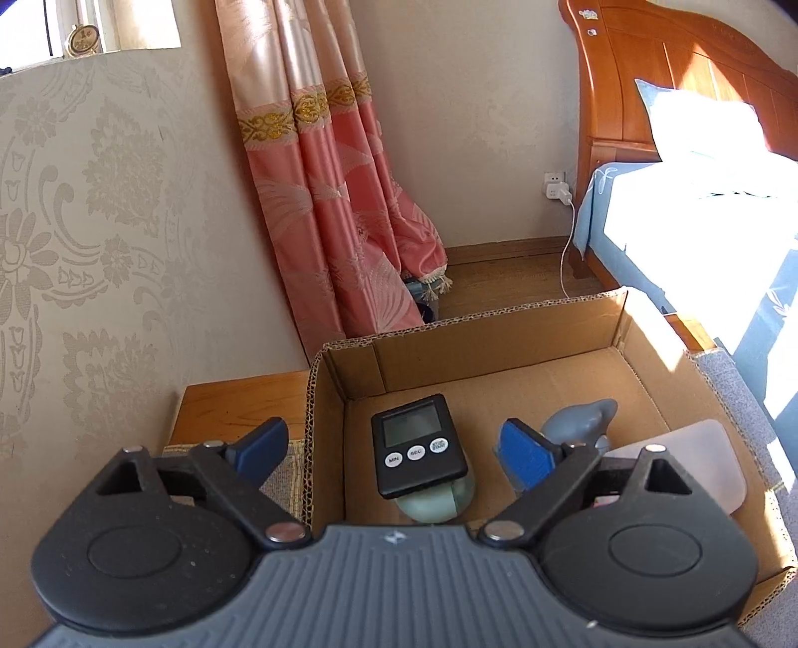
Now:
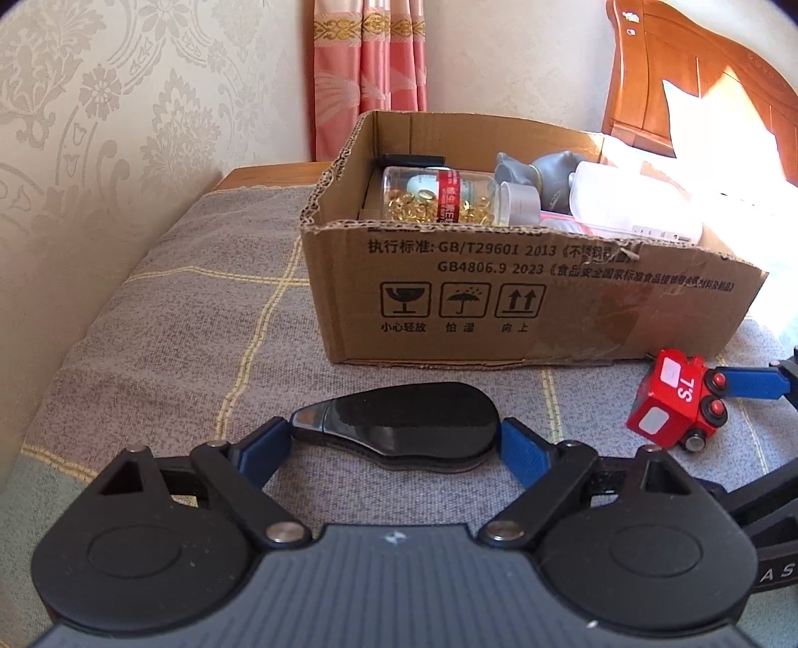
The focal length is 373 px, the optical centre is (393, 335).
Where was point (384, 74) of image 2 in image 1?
[333, 165]
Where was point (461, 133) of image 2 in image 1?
[445, 346]
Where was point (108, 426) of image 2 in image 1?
out of view
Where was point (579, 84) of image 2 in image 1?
[546, 101]
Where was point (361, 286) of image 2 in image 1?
out of view
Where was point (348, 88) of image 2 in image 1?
[296, 195]
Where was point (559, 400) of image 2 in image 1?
out of view
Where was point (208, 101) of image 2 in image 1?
[127, 327]
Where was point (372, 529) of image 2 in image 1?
on the gripper
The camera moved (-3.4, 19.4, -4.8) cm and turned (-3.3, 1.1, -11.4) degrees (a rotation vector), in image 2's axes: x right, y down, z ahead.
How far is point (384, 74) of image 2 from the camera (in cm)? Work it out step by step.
Same point in image 1: (333, 165)
Lens distortion: too large to triangulate
Depth by eye: about 66.3 cm
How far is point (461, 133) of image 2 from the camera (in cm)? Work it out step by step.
Same point in image 1: (445, 346)
Lens distortion: too large to triangulate
Depth by eye: about 31.6 cm
